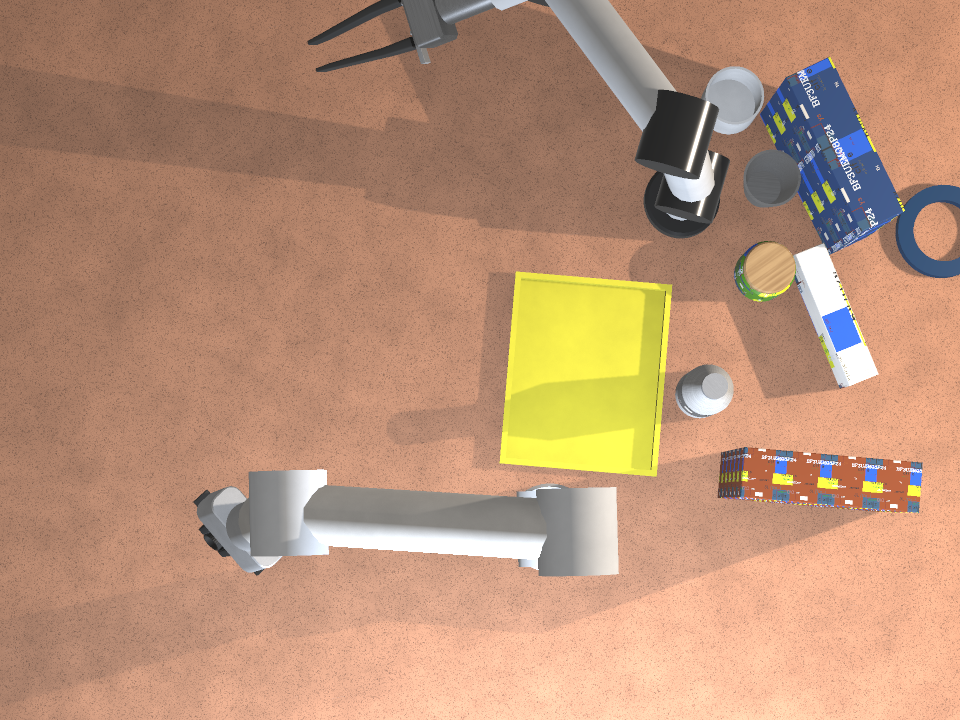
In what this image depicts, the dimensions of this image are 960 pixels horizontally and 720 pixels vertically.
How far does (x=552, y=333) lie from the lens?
3356mm

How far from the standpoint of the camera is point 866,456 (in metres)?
3.350

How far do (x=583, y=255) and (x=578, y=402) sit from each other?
183 millimetres

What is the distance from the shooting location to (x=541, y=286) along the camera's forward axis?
3.359 m

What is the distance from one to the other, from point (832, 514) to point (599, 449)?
299 millimetres

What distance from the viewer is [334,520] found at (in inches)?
110.44

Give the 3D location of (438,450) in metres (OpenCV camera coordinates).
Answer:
(-0.051, 0.112, 3.351)

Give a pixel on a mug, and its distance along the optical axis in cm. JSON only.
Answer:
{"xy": [734, 98], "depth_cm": 337.0}

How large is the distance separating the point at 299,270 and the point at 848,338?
68.2cm

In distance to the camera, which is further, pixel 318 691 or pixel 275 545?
pixel 318 691

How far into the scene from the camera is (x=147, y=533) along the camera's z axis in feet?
10.979

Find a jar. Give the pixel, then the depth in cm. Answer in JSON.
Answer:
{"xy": [765, 271], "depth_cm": 325.4}

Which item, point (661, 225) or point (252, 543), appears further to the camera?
point (661, 225)

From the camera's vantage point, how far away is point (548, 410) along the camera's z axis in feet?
10.993

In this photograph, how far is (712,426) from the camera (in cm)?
335.2

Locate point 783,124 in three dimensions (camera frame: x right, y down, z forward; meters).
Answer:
(0.364, -0.282, 3.239)

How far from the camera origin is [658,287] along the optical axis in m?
3.339

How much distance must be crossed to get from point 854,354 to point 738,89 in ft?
1.215
